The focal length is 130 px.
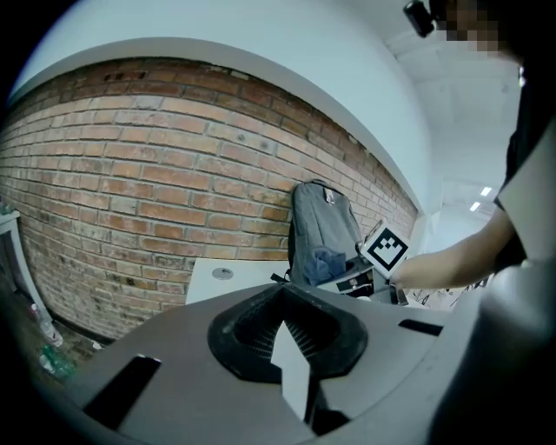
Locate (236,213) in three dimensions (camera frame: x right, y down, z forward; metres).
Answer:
(-0.153, -0.026, 0.444)

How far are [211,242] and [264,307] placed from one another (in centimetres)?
41.9

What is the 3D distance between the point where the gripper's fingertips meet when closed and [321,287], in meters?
0.173

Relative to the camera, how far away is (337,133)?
21.35 inches

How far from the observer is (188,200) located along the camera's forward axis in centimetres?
36.8

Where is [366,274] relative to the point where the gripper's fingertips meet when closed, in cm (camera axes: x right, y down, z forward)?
(13.9, 3.9, 8.2)

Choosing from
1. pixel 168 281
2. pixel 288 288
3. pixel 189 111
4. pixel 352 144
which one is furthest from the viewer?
pixel 352 144

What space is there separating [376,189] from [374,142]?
1.274ft

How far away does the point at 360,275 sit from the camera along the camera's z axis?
7.75 inches

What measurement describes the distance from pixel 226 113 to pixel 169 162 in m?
0.242

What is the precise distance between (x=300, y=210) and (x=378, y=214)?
0.837 m

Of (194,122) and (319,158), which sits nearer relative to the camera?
(194,122)

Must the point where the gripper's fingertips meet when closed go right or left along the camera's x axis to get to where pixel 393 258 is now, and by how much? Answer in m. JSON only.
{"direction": "right", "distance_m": 0.169}

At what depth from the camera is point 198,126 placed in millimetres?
323

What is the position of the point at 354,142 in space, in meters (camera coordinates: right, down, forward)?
(0.412, -0.435, 0.602)

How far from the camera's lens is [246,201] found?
449 mm

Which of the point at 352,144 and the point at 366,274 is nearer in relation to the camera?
the point at 366,274

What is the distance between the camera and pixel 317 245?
326 millimetres

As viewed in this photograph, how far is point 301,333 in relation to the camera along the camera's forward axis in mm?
80

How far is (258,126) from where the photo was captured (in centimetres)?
40.1

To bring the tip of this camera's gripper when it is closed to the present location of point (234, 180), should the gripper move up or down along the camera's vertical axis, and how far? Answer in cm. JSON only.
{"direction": "up", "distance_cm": 19.0}

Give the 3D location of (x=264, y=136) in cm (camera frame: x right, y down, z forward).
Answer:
(-5.6, -30.4, 41.9)

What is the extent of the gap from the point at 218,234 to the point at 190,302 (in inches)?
9.57

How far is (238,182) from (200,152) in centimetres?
15.8

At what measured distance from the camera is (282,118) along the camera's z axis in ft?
1.398

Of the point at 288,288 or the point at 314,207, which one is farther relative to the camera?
the point at 314,207

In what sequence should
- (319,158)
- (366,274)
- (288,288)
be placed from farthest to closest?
(319,158), (366,274), (288,288)
